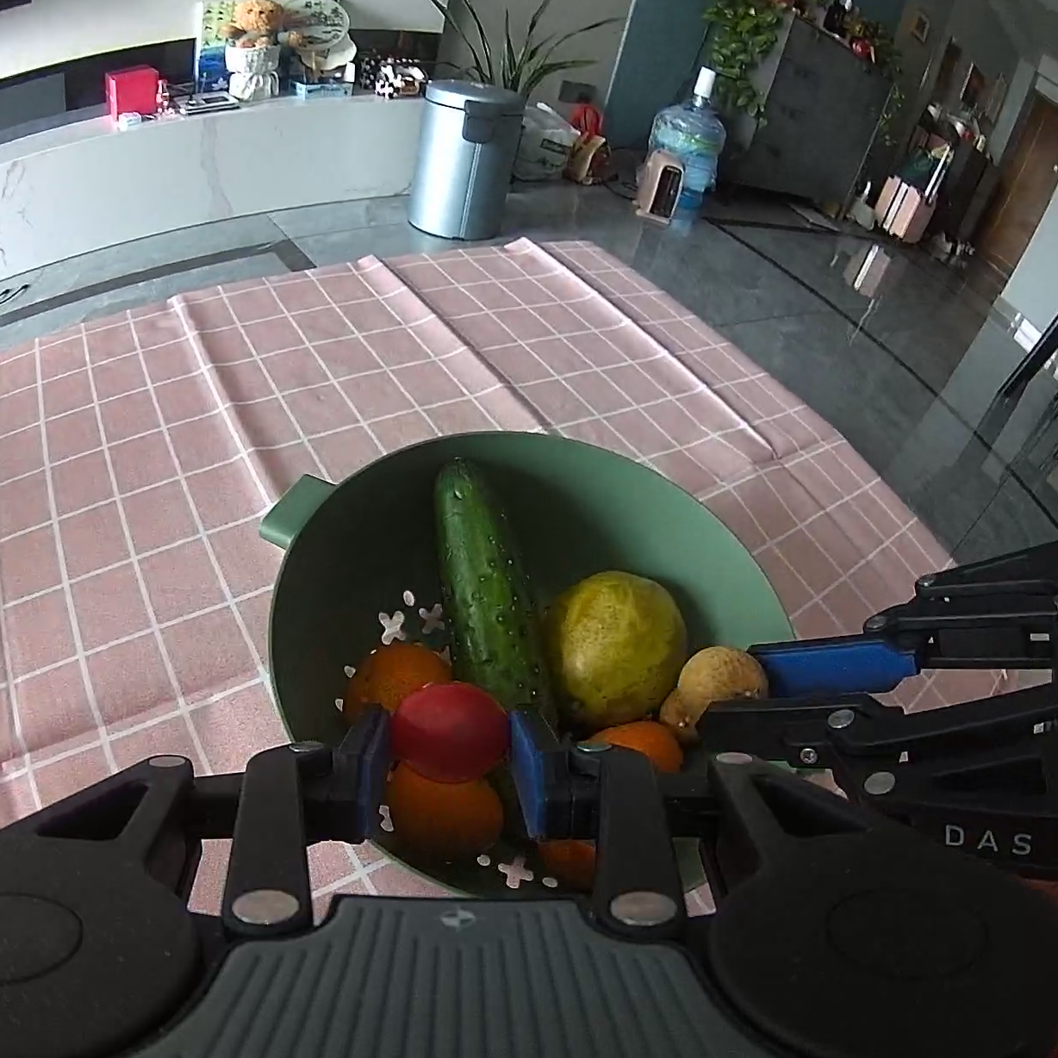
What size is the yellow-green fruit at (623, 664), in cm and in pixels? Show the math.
Actual span ≈ 6.2 cm
Edge pixels: (595, 575), (640, 718)
Span in the image = sqrt((640 - 595)^2 + (718 - 575)^2) = 150 px
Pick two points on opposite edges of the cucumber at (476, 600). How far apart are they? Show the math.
Actual span ≈ 3.3 cm
Edge pixels: (445, 607), (529, 589)
Span in the image = sqrt((529 - 445)^2 + (607 - 589)^2) = 86 px
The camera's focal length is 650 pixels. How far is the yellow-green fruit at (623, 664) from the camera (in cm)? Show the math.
Depth = focal length * actual span / span in the image = 650 * 6.2 / 150 = 26.9 cm
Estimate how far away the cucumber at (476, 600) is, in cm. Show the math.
Depth = focal length * actual span / span in the image = 650 * 3.3 / 86 = 24.9 cm
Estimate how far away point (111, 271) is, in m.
1.213
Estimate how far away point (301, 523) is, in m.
0.223
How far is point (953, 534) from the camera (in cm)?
115.5
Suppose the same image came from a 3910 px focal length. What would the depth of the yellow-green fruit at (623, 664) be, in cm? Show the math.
Depth = focal length * actual span / span in the image = 3910 * 6.2 / 150 = 161.6 cm
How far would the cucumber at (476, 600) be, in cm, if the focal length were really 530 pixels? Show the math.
Depth = focal length * actual span / span in the image = 530 * 3.3 / 86 = 20.3 cm
